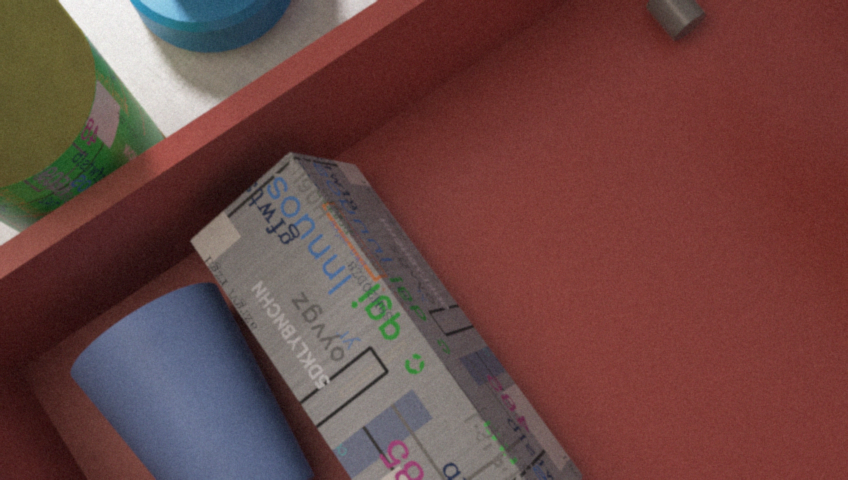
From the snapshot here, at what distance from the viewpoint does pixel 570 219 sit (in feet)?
1.762

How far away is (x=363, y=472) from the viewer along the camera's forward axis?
17.07 inches

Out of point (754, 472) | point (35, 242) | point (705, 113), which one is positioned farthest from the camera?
point (705, 113)

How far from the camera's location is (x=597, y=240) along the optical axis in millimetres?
534

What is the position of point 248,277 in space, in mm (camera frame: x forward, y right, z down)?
(451, -82, 17)

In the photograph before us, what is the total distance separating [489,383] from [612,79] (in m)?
0.203

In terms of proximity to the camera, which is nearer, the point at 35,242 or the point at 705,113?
the point at 35,242

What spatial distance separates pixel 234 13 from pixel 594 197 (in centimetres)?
22.3

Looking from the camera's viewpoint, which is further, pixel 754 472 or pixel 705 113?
pixel 705 113

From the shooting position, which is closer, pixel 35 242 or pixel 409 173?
pixel 35 242

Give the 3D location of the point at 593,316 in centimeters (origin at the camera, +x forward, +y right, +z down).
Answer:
(52.4, 9.2, 4.1)

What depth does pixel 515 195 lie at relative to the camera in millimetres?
540

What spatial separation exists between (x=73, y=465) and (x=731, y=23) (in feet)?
1.438

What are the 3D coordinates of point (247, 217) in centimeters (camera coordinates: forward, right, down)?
(45.2, -8.2, -1.0)

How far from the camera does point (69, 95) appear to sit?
37.0cm

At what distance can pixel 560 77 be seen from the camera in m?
0.557

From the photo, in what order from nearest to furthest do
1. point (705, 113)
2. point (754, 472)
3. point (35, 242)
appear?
1. point (35, 242)
2. point (754, 472)
3. point (705, 113)

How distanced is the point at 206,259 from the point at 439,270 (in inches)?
5.23

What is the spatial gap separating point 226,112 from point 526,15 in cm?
19.8

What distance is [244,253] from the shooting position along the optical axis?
0.452m

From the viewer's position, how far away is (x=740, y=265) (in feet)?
1.741

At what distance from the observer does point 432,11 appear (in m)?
0.456

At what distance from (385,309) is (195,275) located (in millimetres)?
148
